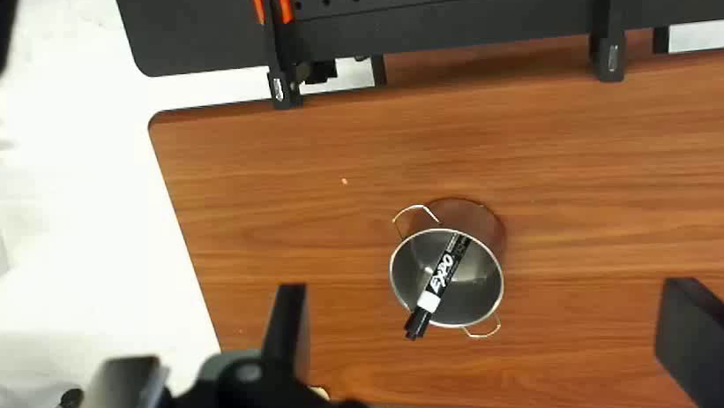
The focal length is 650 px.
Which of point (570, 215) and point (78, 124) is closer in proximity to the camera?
point (570, 215)

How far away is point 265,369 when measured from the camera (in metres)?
0.114

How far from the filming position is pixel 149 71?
61.4 cm

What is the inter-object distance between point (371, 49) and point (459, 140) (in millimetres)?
107

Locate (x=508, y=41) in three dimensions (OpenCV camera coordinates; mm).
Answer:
(116, -128, 514)

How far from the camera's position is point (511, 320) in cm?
62.1

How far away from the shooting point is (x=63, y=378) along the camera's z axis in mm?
2181

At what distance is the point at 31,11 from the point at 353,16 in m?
1.348

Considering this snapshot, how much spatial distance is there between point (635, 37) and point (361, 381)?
17.27 inches

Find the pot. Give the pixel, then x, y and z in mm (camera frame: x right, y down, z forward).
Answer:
(481, 222), at (103, 16, 554)

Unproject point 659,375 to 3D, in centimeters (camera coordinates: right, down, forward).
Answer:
(28.2, 16.3, 60.2)

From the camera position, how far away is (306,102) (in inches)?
23.08

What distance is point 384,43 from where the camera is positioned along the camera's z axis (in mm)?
542

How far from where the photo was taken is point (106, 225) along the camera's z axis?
1825mm

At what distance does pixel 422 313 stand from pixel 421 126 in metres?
0.160

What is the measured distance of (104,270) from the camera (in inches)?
74.97

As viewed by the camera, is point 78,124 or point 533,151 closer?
point 533,151

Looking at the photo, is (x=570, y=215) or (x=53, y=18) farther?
(x=53, y=18)
